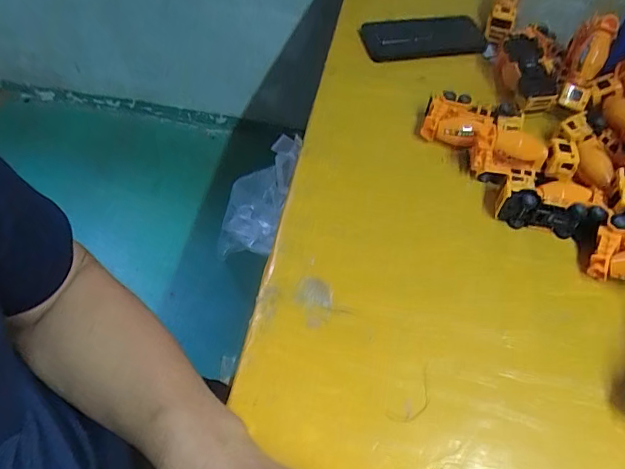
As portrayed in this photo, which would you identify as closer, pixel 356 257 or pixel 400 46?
pixel 356 257

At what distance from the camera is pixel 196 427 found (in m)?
0.30

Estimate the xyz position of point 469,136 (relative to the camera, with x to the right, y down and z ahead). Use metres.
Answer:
(0.173, -0.108, 0.517)

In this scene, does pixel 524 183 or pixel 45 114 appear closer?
pixel 524 183

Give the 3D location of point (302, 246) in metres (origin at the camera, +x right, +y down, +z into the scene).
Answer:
(-0.010, 0.012, 0.451)

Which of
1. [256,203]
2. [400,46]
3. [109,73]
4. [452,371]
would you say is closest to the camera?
[452,371]

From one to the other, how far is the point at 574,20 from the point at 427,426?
67.3cm

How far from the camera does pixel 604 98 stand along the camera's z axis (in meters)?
0.54

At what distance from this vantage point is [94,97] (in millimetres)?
1526

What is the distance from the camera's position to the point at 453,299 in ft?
1.35

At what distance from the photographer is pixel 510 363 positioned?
386 millimetres

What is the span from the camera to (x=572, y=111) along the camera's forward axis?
1.809 ft

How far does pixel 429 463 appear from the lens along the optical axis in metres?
0.34

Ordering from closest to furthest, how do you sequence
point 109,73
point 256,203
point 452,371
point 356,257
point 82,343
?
point 82,343
point 452,371
point 356,257
point 256,203
point 109,73

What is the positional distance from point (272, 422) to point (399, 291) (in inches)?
6.04

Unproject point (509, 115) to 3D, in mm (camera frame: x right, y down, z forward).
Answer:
(219, -132, 518)

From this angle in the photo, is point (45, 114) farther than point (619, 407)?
Yes

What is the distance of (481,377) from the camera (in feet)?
1.25

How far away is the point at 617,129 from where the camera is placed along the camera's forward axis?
0.50 meters

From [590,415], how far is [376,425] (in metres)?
0.17

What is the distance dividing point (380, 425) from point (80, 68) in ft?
5.08

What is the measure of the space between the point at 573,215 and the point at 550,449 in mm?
219

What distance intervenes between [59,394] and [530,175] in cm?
48.3
